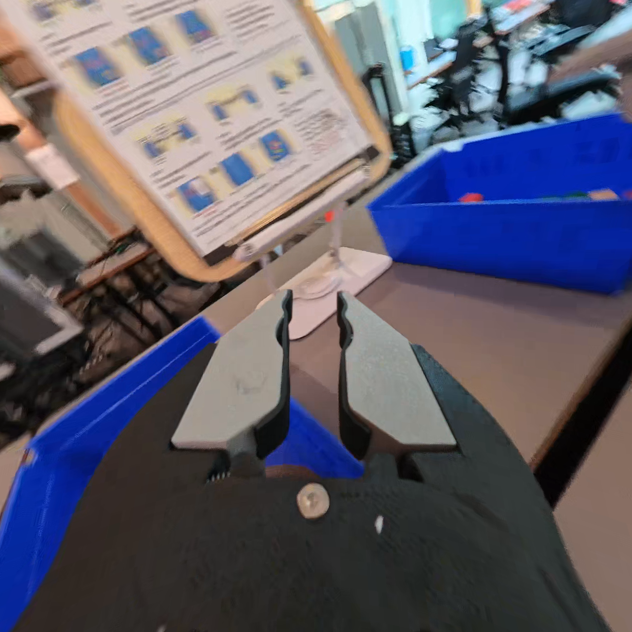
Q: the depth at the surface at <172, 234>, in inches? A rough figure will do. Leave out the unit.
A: 11
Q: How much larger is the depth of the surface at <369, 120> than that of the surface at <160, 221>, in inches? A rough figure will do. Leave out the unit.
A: 3
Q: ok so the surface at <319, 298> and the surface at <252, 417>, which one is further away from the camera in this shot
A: surface at <319, 298>
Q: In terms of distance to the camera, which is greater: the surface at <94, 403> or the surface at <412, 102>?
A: surface at <412, 102>
